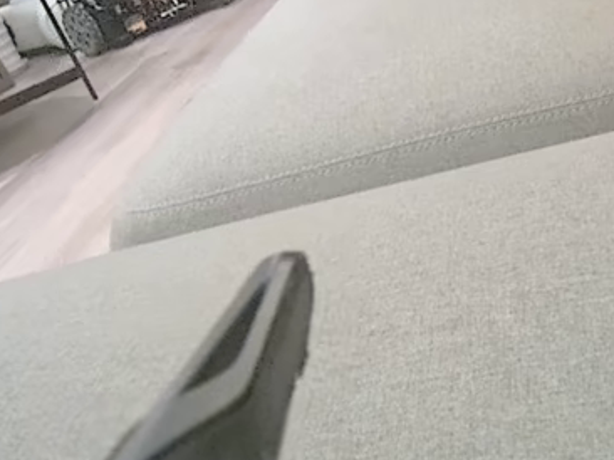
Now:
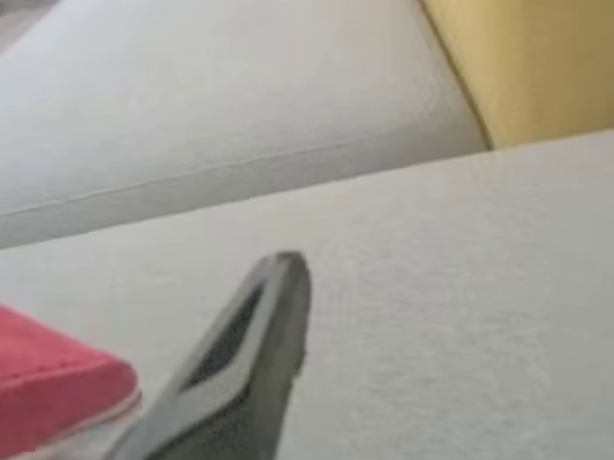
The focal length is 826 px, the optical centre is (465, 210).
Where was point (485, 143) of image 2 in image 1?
out of view
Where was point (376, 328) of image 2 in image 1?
out of view
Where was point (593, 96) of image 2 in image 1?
out of view
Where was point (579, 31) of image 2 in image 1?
out of view
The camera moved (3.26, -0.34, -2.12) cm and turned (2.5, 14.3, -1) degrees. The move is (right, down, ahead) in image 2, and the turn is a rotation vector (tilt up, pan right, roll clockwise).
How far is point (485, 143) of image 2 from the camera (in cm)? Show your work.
In image 1: out of view, so can't triangulate
Depth ≈ 73.6 cm
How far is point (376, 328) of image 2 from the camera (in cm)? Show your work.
In image 1: out of view, so can't triangulate
Depth ≈ 35.0 cm
